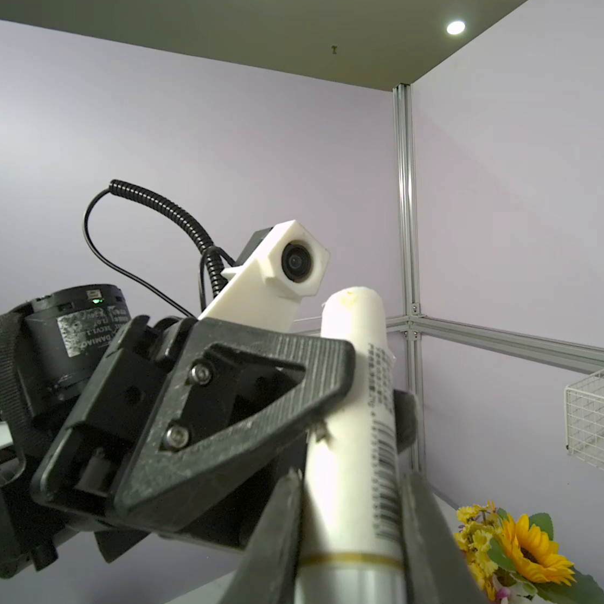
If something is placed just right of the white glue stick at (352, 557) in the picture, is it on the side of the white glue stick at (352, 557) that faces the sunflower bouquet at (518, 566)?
yes

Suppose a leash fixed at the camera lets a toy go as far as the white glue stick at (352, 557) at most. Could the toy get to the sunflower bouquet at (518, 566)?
no

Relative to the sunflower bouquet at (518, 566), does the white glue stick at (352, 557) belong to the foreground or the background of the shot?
the foreground

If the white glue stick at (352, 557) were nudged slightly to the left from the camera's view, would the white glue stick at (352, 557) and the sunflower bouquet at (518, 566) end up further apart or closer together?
further apart

